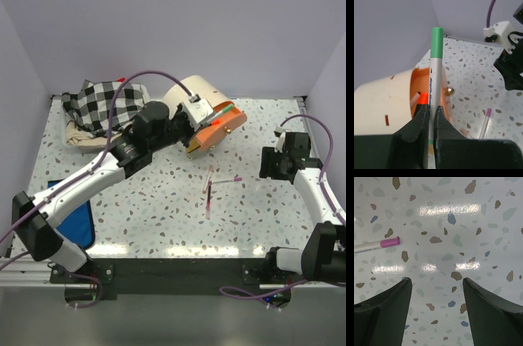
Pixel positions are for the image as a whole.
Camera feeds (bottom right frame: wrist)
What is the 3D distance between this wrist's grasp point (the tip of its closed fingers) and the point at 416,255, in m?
0.107

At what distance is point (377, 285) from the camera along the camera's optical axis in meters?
0.264

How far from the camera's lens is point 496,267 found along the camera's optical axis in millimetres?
242

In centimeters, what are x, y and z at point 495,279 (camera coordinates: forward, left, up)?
(24.7, -10.2, -3.2)

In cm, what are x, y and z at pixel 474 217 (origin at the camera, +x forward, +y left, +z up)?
(22.4, -5.8, 7.1)

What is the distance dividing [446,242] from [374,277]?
0.150 meters

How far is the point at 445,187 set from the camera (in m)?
0.215

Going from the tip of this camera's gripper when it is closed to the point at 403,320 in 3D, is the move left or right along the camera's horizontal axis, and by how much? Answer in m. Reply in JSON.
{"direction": "left", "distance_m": 0.028}

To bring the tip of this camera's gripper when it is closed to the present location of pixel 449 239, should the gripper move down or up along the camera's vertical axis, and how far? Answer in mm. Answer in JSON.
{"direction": "up", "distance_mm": 57}

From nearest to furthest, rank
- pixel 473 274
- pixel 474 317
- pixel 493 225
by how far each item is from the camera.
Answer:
pixel 474 317
pixel 493 225
pixel 473 274

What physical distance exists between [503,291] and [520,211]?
0.138 m

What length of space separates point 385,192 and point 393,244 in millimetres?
83

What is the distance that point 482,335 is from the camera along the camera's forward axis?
85mm

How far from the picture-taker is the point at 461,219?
0.226 meters

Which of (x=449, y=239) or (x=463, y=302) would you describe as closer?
(x=449, y=239)

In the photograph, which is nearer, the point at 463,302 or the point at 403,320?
the point at 403,320

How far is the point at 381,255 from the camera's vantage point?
0.814 ft

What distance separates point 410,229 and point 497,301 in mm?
190

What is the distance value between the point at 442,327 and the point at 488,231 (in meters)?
0.205

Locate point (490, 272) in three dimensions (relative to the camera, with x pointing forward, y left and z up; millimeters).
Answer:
(245, -92, -20)

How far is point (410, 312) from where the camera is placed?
27.4cm

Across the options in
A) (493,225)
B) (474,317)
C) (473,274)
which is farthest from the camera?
(473,274)

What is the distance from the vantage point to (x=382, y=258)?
0.820 ft

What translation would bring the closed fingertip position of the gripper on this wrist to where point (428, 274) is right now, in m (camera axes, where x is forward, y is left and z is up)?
(0.103, 0.017, -0.003)

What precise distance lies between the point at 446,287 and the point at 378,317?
7.66 inches

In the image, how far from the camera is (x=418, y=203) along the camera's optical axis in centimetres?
22.3

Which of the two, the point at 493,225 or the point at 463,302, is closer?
the point at 493,225
